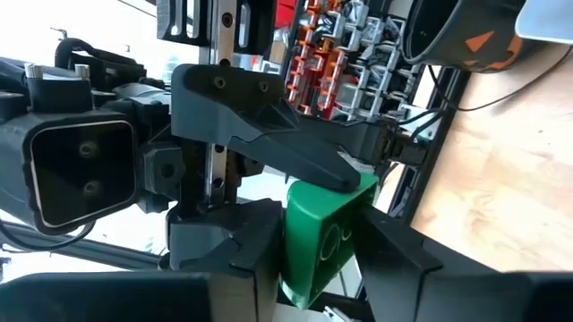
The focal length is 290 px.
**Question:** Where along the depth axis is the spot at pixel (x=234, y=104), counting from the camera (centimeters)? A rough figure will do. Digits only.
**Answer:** 13

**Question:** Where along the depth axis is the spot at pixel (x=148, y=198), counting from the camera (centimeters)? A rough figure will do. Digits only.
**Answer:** 15

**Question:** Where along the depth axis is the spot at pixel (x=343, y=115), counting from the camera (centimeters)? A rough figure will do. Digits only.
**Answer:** 215

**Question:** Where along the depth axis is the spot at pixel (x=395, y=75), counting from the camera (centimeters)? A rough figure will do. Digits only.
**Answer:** 206

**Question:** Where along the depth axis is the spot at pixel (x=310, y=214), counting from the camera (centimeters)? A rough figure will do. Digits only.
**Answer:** 8

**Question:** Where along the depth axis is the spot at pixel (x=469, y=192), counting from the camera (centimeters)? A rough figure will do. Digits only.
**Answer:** 42

